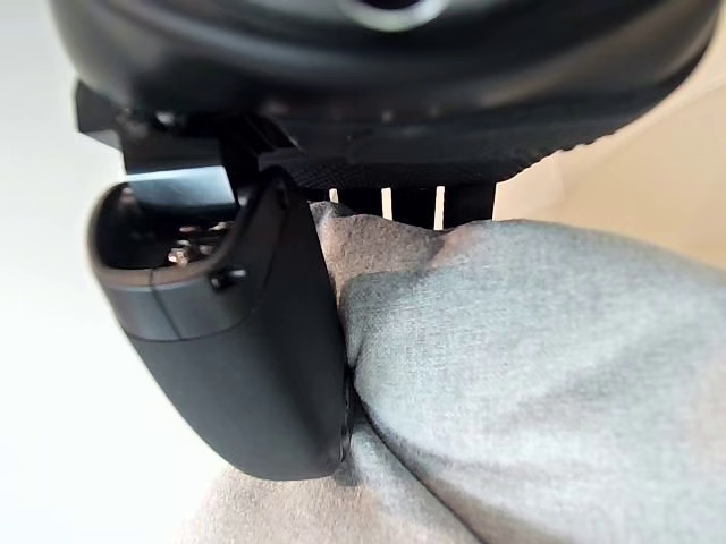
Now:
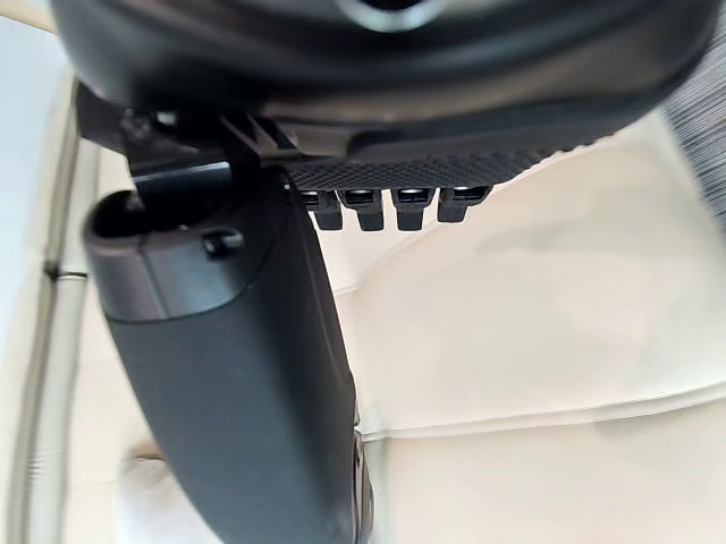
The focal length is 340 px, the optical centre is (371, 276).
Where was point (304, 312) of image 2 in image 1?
on the gripper
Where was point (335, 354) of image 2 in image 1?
on the gripper
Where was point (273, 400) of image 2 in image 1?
on the gripper
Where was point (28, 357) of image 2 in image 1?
hidden
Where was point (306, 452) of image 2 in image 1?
on the gripper
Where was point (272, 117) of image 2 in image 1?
on the gripper
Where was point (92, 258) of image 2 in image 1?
on the gripper
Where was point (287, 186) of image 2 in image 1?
on the gripper
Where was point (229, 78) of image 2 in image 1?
on the gripper
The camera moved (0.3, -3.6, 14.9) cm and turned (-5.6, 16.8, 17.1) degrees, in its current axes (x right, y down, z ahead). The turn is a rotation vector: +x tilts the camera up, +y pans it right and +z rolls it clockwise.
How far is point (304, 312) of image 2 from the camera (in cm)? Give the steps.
Same point in image 1: it moves with the camera, so can't triangulate
Depth ≈ 6.5 cm
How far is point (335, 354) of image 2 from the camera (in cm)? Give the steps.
Same point in image 1: it moves with the camera, so can't triangulate
Depth ≈ 8.0 cm
